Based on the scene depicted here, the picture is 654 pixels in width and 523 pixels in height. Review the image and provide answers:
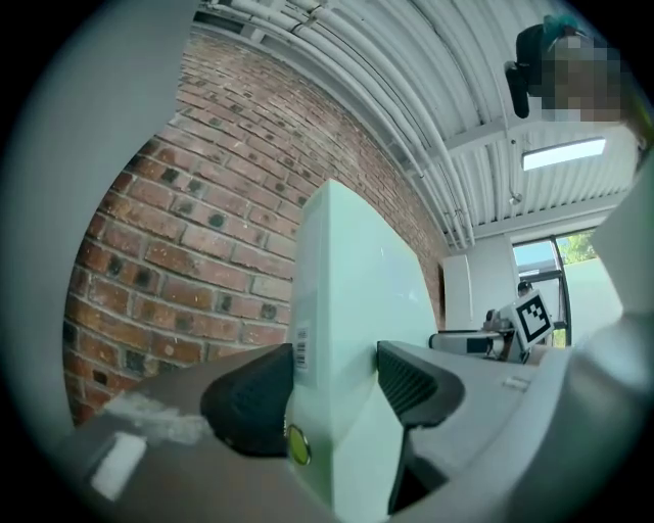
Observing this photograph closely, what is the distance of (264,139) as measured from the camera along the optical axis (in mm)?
408

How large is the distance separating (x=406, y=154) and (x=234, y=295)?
153.4 centimetres

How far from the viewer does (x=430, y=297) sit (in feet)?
3.822

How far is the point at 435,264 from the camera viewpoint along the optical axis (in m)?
1.449

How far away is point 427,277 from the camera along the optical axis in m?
1.180

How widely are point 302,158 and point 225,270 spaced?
471 mm

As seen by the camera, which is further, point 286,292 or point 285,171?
point 285,171

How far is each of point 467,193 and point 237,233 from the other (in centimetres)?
262.1

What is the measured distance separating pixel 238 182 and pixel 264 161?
0.387ft

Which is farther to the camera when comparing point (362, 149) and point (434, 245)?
point (434, 245)

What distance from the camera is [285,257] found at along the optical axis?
0.409 metres

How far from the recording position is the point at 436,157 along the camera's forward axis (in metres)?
1.086

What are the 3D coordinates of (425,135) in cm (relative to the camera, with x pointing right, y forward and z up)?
(88.7, 104.9, 120.3)

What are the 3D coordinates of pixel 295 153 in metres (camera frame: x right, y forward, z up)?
(-0.126, 0.485, 0.403)

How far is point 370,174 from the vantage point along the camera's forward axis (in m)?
0.820

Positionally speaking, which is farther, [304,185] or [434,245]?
[434,245]

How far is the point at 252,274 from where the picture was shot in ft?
1.136
